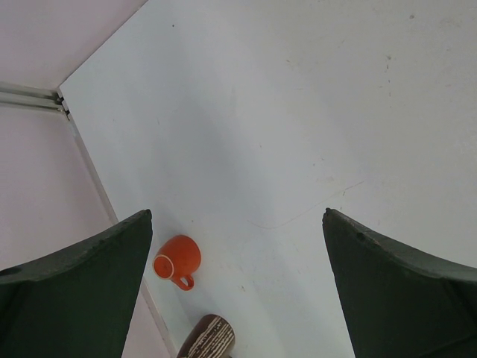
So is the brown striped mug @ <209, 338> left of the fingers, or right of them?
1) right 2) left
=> 2) left
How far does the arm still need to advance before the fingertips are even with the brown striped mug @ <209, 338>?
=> 0.9 centimeters
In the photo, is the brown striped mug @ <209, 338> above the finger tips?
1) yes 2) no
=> 2) no
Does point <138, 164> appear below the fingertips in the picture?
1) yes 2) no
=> 2) no
